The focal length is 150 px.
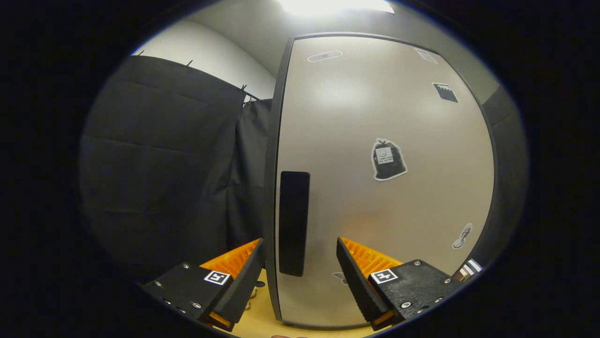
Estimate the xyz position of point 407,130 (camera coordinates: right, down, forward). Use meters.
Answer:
(0.138, -0.062, 0.149)

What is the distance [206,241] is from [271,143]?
676 mm

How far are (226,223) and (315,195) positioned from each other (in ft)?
2.281

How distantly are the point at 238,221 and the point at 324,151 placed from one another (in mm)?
651

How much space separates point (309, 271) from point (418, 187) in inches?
7.94

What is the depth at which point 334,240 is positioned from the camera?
0.172 metres

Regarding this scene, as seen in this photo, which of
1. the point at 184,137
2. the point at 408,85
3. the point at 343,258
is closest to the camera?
the point at 343,258

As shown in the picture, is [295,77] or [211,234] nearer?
[295,77]

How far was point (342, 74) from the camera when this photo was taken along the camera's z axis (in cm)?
17.8

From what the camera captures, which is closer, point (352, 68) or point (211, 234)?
point (352, 68)

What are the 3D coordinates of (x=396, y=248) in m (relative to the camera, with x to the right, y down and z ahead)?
(0.129, 0.115, 0.144)

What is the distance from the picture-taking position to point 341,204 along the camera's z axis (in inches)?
6.79

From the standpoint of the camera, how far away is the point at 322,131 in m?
0.184

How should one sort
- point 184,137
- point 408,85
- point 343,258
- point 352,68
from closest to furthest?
point 343,258, point 408,85, point 352,68, point 184,137

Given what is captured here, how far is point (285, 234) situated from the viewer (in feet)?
0.511

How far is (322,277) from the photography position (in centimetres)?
17.2

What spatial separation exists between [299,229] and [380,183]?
11.1cm

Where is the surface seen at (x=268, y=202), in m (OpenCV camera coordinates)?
(-0.042, 0.044, 0.189)

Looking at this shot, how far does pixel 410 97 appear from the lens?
14.5cm

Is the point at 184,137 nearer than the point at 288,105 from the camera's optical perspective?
No

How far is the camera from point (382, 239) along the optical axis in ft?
0.502

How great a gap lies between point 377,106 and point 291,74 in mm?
152

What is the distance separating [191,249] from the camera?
1.429 ft
